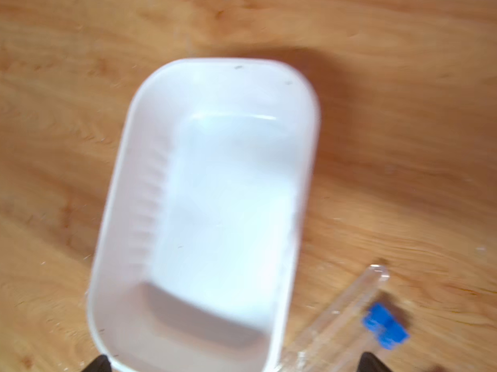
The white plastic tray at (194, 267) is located 0.19 metres from the end effector's fingertips.
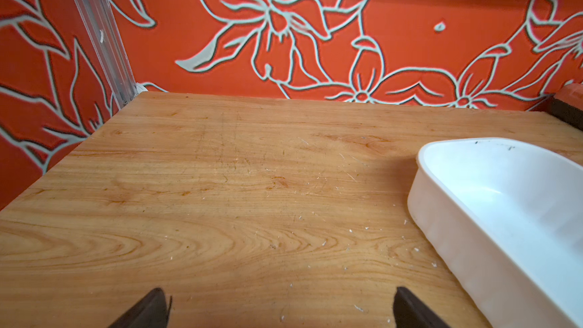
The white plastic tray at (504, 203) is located 0.32 metres from the end effector's fingertips.
